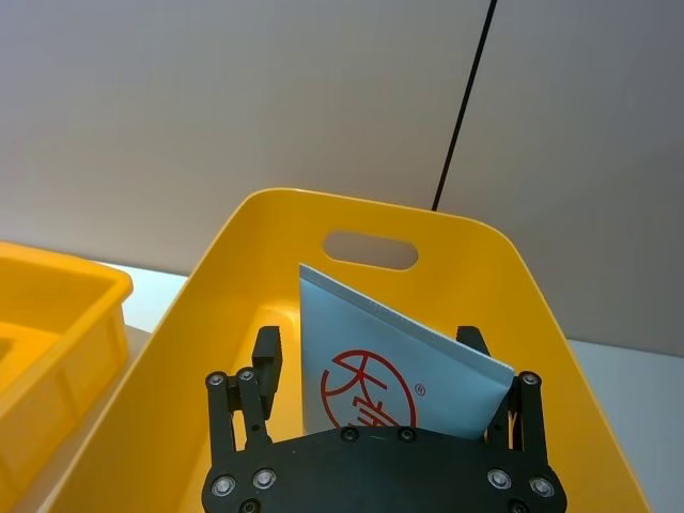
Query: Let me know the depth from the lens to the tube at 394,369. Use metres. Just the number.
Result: 0.139
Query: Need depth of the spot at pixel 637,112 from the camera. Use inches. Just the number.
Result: 11.5
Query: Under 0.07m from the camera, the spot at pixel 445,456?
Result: No
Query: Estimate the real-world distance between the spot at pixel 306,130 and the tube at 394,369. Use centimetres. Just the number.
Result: 23.2
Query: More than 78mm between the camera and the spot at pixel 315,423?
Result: Yes
